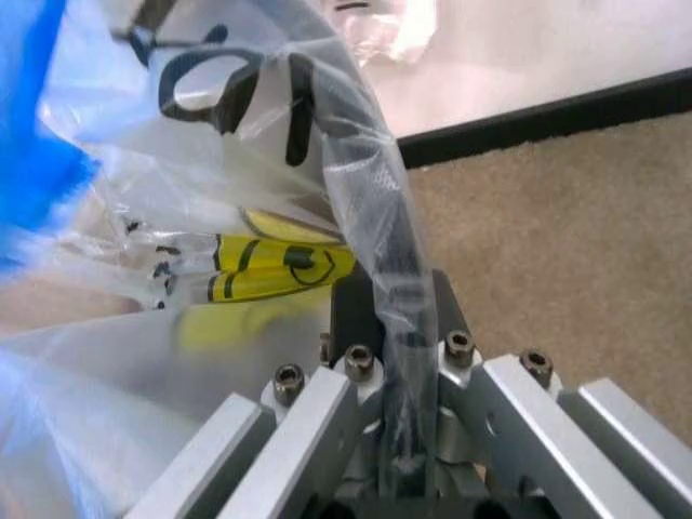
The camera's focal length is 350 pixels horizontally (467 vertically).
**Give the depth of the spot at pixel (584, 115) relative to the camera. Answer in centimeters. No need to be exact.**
48 centimetres.

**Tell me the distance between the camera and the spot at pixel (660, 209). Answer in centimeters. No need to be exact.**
43 centimetres.

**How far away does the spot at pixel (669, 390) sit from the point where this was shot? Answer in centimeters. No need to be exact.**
36 centimetres.

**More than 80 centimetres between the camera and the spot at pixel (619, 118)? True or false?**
False.

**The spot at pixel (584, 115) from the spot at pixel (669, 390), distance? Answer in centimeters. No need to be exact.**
28 centimetres.

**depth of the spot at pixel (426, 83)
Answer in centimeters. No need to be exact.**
47 centimetres.

